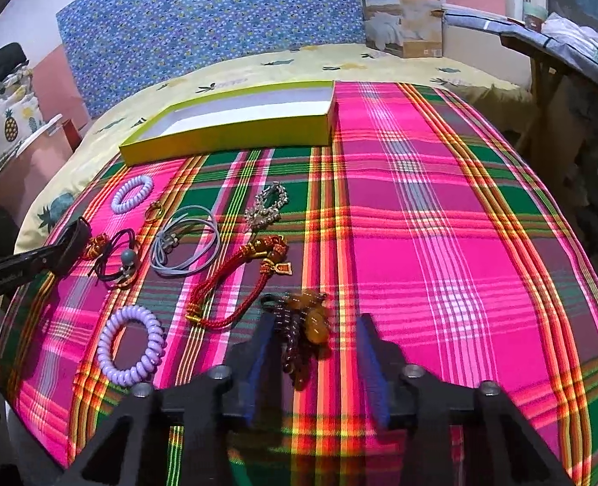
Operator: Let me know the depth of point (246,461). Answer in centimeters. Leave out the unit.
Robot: 7.8
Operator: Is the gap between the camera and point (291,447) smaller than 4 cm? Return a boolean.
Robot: false
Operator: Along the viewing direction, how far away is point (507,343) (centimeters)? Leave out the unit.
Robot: 9.6
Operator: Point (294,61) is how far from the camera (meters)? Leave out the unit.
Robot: 1.053
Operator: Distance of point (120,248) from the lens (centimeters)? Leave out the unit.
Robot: 17.6
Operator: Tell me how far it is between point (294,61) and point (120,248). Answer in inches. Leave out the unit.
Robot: 49.0
